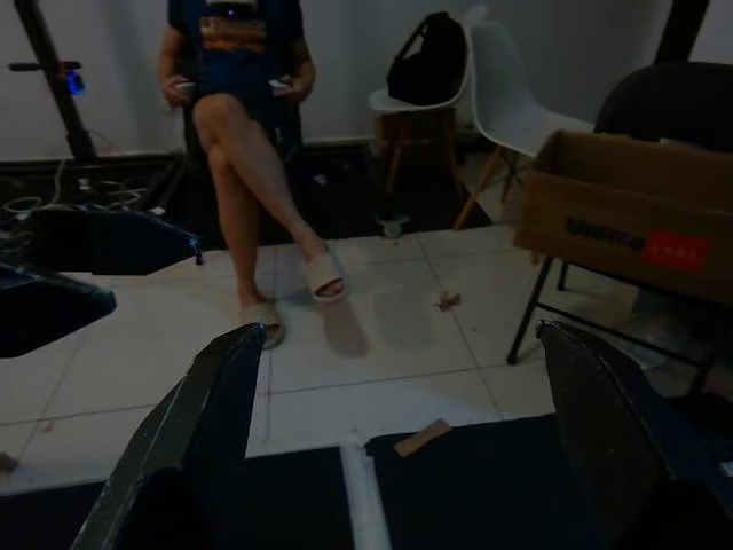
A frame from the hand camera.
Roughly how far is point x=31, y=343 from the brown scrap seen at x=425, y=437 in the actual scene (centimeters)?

approx. 91.7 cm

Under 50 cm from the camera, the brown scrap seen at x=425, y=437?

nope

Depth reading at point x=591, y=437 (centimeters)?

approx. 8.7 cm

